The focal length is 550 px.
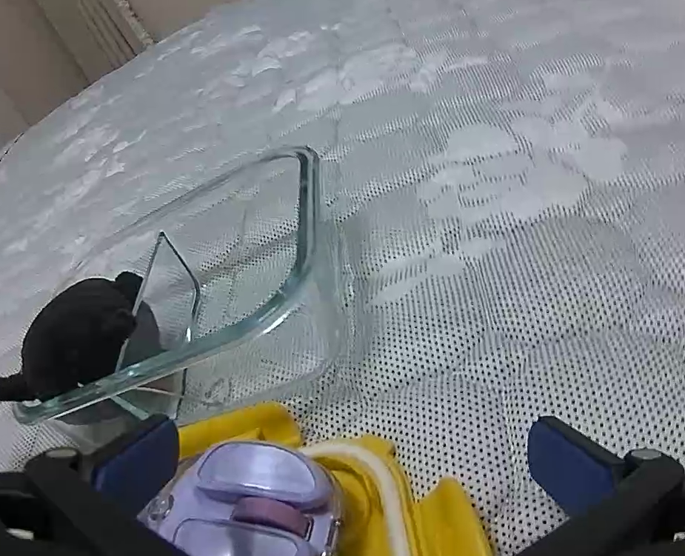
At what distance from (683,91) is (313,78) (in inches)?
14.15

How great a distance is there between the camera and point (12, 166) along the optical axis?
1102 mm

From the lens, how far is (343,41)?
1.902ft

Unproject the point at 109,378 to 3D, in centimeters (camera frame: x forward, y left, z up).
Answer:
(23.0, 10.5, -4.5)

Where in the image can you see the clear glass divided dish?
[310,208]

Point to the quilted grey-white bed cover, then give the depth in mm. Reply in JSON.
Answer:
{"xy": [573, 238], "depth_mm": 237}

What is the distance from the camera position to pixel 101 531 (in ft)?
0.211

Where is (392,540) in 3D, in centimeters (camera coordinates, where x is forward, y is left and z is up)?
(16.4, -1.6, -8.5)

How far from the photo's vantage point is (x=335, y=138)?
1.355ft

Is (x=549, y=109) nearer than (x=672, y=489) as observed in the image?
No

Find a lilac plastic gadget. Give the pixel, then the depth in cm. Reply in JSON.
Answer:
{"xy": [247, 508], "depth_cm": 16.1}

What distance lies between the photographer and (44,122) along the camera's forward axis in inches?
52.12

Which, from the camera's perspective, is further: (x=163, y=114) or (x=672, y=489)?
(x=163, y=114)

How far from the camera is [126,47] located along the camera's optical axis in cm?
205.5

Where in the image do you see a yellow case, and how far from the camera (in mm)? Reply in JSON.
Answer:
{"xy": [447, 523], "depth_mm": 157}

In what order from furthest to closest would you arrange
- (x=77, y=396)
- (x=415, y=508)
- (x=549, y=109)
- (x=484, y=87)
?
(x=484, y=87) > (x=549, y=109) > (x=77, y=396) > (x=415, y=508)

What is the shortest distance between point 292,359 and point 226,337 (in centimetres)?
5.7

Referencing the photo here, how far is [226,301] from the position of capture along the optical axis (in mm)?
322

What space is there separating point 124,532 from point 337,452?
14.1 centimetres

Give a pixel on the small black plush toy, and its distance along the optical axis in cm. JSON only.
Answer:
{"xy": [84, 330], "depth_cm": 26.7}

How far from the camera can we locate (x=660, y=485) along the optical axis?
0.243 feet

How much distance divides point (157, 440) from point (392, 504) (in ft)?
0.303
